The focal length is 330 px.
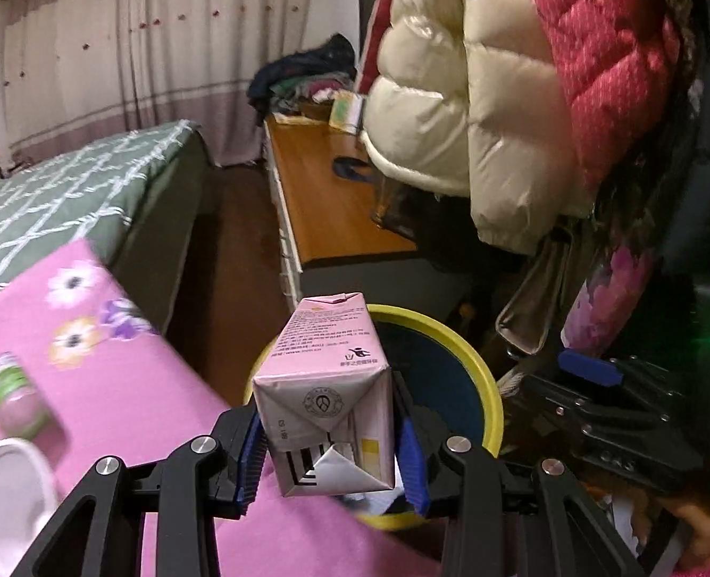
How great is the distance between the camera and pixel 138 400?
192 mm

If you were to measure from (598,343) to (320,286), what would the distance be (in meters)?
0.52

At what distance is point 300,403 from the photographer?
8.5cm

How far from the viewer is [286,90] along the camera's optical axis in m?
1.75

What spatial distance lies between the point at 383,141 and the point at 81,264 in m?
0.42

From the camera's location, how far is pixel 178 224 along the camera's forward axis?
1.17m

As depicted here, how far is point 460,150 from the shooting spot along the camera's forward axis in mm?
346

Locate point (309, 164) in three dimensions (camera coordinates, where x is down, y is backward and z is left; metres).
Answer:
(-0.437, -1.079, 0.151)

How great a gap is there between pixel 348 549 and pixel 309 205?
2.558 ft

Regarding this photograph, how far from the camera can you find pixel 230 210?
2.04 meters

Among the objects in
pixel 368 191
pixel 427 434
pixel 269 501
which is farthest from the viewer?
pixel 368 191

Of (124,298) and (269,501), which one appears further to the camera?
(124,298)

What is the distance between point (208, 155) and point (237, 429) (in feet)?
7.42

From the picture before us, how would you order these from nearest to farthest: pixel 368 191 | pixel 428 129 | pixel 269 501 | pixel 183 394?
1. pixel 269 501
2. pixel 183 394
3. pixel 428 129
4. pixel 368 191

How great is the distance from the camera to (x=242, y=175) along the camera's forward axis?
8.271ft

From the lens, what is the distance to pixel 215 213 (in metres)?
2.01

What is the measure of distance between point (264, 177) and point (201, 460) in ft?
8.84

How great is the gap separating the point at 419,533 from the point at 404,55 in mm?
475

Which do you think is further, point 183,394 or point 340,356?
point 183,394

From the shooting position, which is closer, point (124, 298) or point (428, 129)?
point (124, 298)

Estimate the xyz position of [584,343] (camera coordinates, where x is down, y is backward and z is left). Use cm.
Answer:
(5.6, -29.1, -25.4)

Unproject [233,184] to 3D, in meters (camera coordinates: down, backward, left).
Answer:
(-0.836, -2.380, 0.946)

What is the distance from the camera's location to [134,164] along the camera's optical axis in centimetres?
105.1
